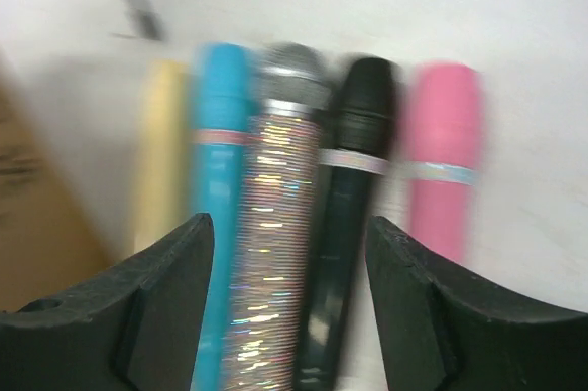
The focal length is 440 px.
Measured from the fingertips, the pink microphone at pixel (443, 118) is 0.14 m away.
Measured from the fingertips, the glittery is 0.13 m away.
